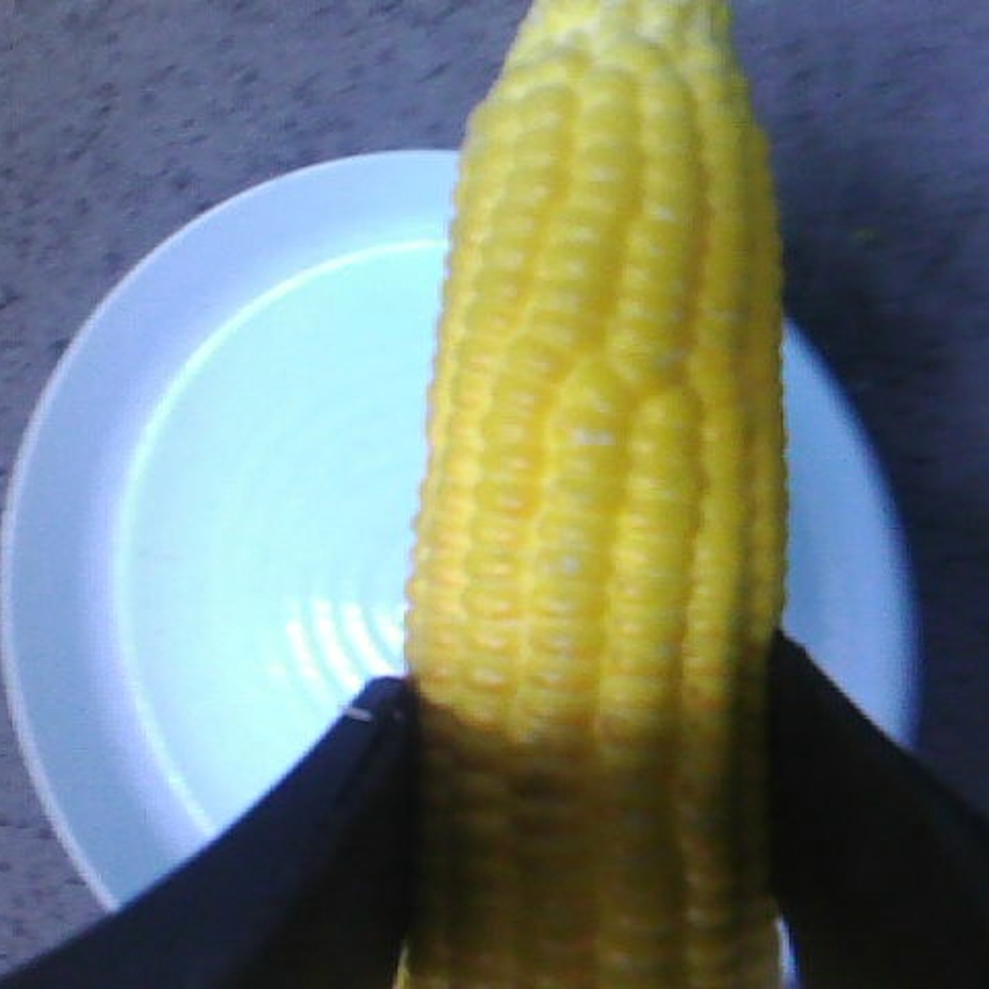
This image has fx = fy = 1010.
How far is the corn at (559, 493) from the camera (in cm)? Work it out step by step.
Real size ~ 3.8 cm
Edge pixels: (421, 492), (783, 497)
Apparent size = sqrt((783 - 421)**2 + (497 - 492)**2) = 362 px
Distance = focal length * real size / apparent size = 1010 * 3.8 / 362 = 10.6 cm
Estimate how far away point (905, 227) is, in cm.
20.7
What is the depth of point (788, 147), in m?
0.213
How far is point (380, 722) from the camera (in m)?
0.094
